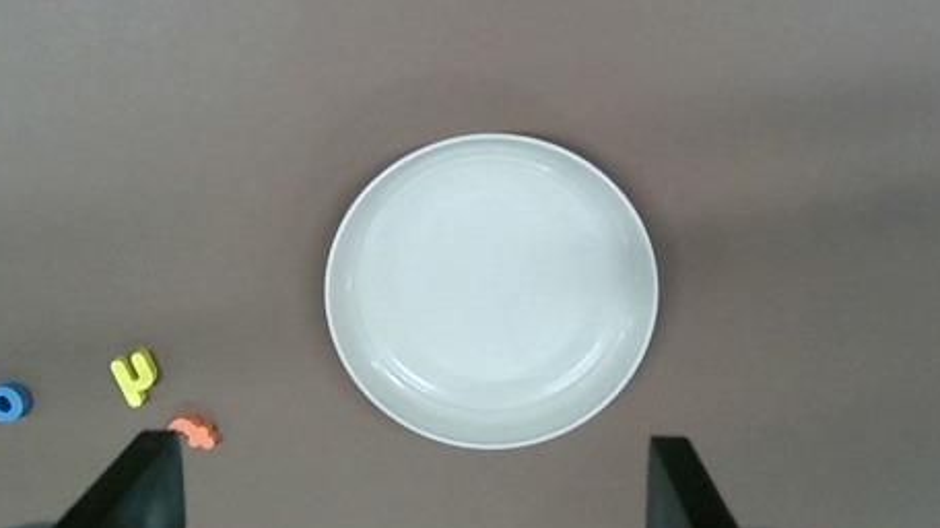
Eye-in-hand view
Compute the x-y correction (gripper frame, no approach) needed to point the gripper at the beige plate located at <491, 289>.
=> right: 2.4 cm; down: 5.6 cm
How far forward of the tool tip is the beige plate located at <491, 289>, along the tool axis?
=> 32.8 cm
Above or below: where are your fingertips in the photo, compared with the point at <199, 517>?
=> above
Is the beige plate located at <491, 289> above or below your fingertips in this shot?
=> above
